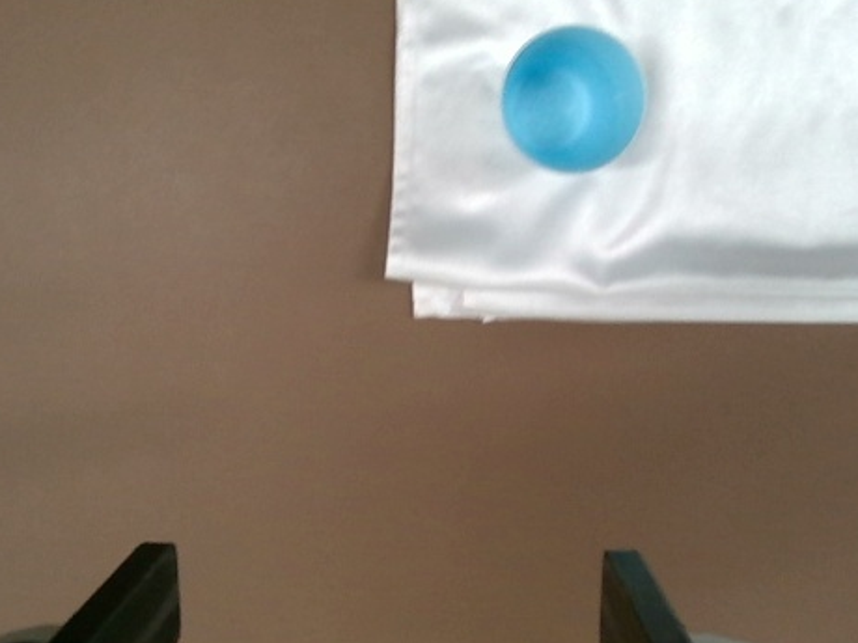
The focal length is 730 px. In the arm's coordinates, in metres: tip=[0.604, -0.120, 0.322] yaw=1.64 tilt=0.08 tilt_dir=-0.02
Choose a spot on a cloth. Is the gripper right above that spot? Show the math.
Cloth: at (817, 12)
Going straight down, the gripper lands at: (424, 321)
Offset right in the picture ≈ 0.248 m
Offset up in the picture ≈ 0.190 m
Picture right, in the arm's axes = (cos(yaw), sin(yaw)) = (cos(1.64), sin(1.64)) = (-0.069, 0.998)
Picture up, in the arm's axes = (-sin(yaw), cos(yaw)) = (-0.998, -0.069)
Move = offset right × picture right + offset up × picture up = 0.248 × (-0.069, 0.998) + 0.190 × (-0.998, -0.069) = (-0.207, 0.234) m
Goal = tip + move = (0.604, -0.120) + (-0.207, 0.234) = (0.397, 0.114) m
Length of the move = √((-0.207)² + 0.234²) = 0.312 m
Lined up (within 0.02 m)? 0.312 ≥ 0.02, so no
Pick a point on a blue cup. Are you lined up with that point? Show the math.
Blue cup: at (573, 95)
Going straight down, the gripper lands at: (424, 321)
Offset right in the picture ≈ 0.092 m
Offset up in the picture ≈ 0.140 m
Picture right, in the arm's axes = (cos(yaw), sin(yaw)) = (cos(1.64), sin(1.64)) = (-0.069, 0.998)
Picture up, in the arm's axes = (-sin(yaw), cos(yaw)) = (-0.998, -0.069)
Move = offset right × picture right + offset up × picture up = 0.092 × (-0.069, 0.998) + 0.140 × (-0.998, -0.069) = (-0.146, 0.082) m
Goal = tip + move = (0.604, -0.120) + (-0.146, 0.082) = (0.458, -0.038) m
Length of the move = √((-0.146)² + 0.082²) = 0.167 m
Lined up (within 0.02 m)? 0.167 ≥ 0.02, so no
